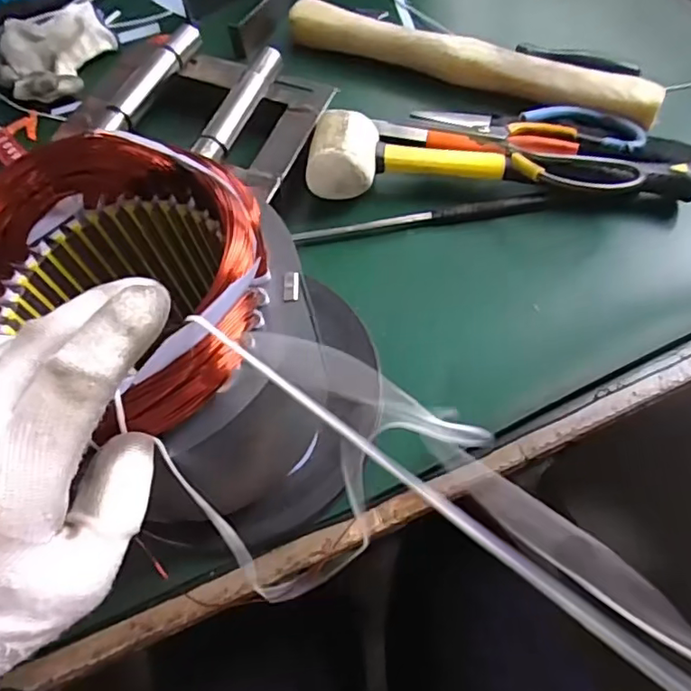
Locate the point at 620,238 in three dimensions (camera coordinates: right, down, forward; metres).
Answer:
(0.206, -0.080, 0.432)

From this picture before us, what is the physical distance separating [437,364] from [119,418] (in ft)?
0.746

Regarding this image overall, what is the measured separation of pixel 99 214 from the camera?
0.935 ft

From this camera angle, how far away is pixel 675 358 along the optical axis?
1.277 ft

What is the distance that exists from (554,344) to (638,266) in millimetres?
96

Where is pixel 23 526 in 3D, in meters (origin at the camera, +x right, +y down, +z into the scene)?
(-0.091, 0.051, 0.163)

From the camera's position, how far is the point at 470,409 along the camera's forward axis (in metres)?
0.374

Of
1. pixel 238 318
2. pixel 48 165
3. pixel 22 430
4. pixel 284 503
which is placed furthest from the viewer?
pixel 284 503

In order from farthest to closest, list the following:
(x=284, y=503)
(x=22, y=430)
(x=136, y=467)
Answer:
1. (x=284, y=503)
2. (x=136, y=467)
3. (x=22, y=430)

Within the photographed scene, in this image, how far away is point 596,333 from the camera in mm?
396

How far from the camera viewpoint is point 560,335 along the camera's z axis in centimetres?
39.9

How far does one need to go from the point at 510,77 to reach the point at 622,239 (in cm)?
17.0

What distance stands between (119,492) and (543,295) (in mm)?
321

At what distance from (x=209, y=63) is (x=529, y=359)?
376 millimetres

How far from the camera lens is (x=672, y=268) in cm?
42.1

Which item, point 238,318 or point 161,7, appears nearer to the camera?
point 238,318

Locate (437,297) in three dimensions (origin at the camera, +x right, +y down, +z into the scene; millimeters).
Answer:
(67, -35, 422)

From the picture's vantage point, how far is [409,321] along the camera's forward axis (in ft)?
1.351

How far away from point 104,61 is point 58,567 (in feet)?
1.726

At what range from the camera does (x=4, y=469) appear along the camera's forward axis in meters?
0.160

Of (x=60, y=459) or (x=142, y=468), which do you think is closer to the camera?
(x=60, y=459)

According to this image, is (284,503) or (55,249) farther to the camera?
(284,503)

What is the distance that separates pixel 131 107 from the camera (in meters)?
0.469
